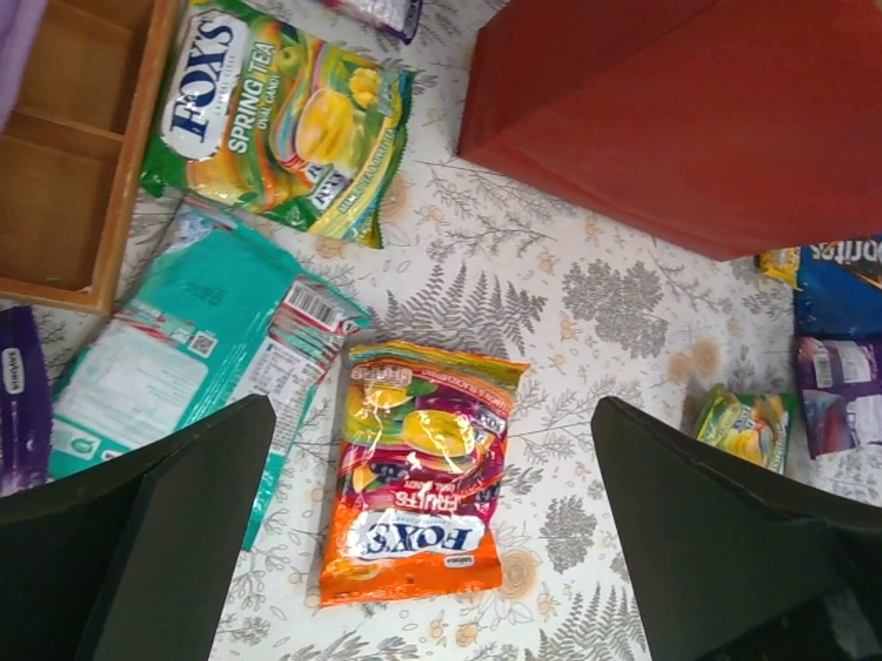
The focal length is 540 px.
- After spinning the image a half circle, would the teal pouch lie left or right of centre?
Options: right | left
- right
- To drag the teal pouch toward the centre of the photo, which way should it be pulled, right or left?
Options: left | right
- right
